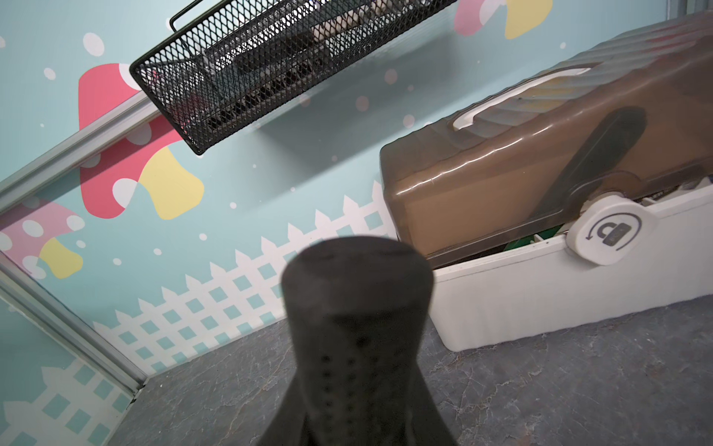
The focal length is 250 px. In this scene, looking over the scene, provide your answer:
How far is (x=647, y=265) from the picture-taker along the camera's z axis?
0.226 meters

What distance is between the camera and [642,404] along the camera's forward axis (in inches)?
8.21

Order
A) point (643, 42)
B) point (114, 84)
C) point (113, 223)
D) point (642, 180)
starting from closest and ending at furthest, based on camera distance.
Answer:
1. point (642, 180)
2. point (643, 42)
3. point (114, 84)
4. point (113, 223)

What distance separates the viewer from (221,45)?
0.723 feet

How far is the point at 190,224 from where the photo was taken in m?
0.471

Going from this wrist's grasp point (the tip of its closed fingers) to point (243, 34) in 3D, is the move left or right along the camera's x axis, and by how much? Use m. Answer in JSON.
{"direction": "left", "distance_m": 0.100}

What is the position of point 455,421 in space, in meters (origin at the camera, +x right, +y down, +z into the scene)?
(0.107, 0.195, 0.254)

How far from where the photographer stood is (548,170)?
0.199 m

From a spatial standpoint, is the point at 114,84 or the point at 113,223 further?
the point at 113,223

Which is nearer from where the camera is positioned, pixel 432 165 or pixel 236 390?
pixel 432 165

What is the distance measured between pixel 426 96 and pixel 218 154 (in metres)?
0.363

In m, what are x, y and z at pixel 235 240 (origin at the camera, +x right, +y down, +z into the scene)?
(-0.225, 0.043, 0.488)

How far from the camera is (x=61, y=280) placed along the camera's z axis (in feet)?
1.626

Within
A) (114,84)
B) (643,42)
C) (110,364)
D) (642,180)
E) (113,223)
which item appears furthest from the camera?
(110,364)

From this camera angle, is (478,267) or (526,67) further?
(526,67)

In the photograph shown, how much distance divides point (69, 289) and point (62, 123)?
316mm

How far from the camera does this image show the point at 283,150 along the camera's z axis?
1.417ft

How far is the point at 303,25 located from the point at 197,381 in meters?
0.576

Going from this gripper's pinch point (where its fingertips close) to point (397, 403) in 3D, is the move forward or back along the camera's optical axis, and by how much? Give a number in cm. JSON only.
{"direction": "back", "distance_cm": 3.9}

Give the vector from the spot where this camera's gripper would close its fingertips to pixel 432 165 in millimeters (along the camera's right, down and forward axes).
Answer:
(67, -93, 126)

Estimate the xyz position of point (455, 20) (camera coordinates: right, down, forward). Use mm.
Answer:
(157, -273, 373)

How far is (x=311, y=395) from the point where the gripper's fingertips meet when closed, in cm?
4.3

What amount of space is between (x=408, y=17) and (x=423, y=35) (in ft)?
0.600

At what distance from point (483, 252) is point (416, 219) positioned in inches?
2.78

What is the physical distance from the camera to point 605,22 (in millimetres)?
382

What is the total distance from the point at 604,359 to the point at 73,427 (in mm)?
849

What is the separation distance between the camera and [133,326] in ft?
1.797
